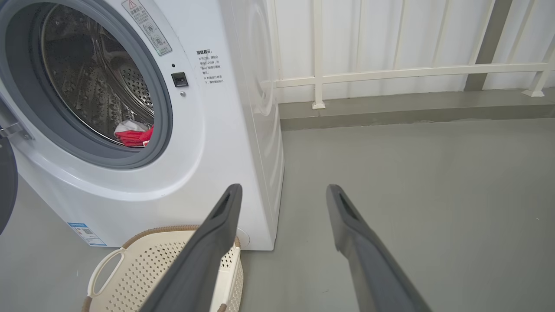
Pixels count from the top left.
From the camera, how far is the white railing at pixel [390, 72]? Report lengths in meters.
=> I'd estimate 1.037 m.
Estimate depth: the spot at pixel [321, 290]. Report lengths in meters.
=> About 0.464 m.
From the camera, how far is the spot at pixel [102, 19]? Report lengths in meters.
=> That's 0.279 m.
